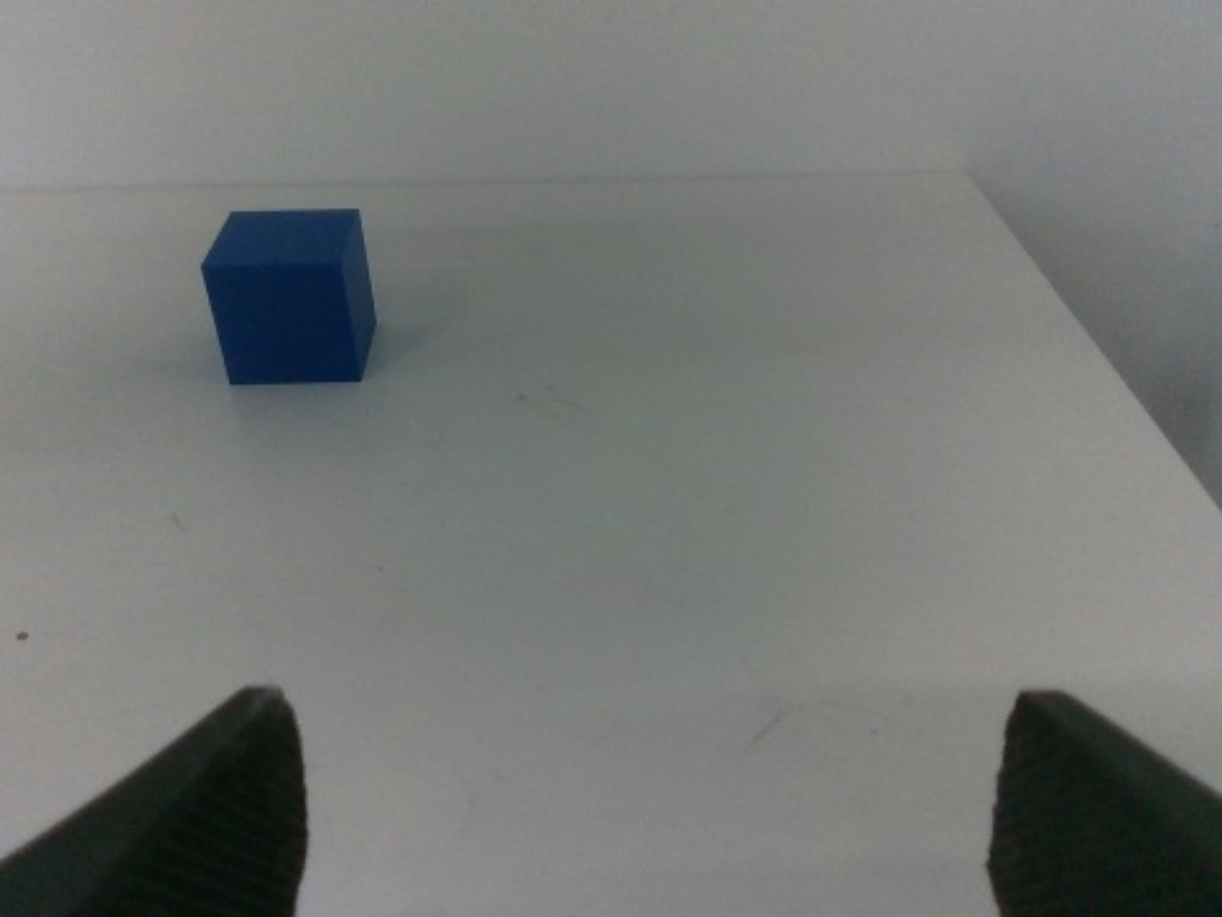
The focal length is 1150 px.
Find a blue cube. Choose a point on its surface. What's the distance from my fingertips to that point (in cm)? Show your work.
Where the fingertips would meet: pixel (658, 762), depth ~ 11.9 cm
Blue cube: pixel (283, 266), depth ~ 42.6 cm
Forward = object depth - fingertip depth = 42.6 - 11.9 = 30.7 cm
Right of the fingertips ~ -12.1 cm
Down from the fingertips ~ -10.2 cm
Distance = sqrt(forward**2 + right**2 + down**2) = sqrt(30.7**2 + (-12.1)**2 + (-10.2)**2) = 34.5 cm
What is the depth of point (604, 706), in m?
0.319
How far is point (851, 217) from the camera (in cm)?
58.7
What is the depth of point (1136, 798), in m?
0.092
